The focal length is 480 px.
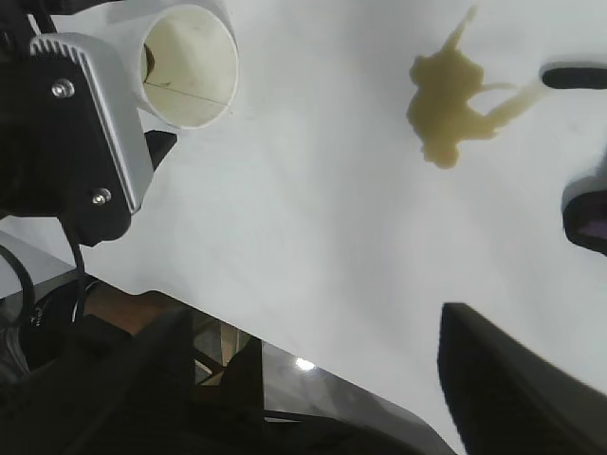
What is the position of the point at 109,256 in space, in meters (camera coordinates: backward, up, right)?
(-0.549, -0.044, -0.221)

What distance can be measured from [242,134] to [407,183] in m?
0.14

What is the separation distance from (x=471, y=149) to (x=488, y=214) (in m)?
0.04

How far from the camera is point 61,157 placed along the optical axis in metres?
0.19

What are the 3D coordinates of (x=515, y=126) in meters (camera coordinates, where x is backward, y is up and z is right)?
(-0.279, 0.052, 0.119)

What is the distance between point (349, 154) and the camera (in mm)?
341

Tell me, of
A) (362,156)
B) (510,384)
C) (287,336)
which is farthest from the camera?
(287,336)

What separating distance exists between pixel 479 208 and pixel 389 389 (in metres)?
0.17

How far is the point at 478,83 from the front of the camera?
28.2 centimetres

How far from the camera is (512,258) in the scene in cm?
30.3

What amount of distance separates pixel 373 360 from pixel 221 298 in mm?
160

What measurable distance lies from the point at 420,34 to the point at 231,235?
0.756 feet

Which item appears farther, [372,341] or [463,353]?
[372,341]

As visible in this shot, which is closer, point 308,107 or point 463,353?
point 463,353

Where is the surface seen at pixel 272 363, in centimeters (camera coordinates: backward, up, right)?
(-46.2, -13.9, -3.2)

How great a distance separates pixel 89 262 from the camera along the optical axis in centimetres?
57.6

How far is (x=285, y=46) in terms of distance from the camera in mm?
341

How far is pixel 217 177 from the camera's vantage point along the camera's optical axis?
0.42 metres

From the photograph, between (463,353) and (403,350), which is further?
(403,350)

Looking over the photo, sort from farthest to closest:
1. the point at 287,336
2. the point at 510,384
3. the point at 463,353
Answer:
1. the point at 287,336
2. the point at 463,353
3. the point at 510,384

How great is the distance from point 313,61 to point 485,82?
0.12m

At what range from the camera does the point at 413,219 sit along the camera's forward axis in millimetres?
331

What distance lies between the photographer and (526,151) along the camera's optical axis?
10.99 inches
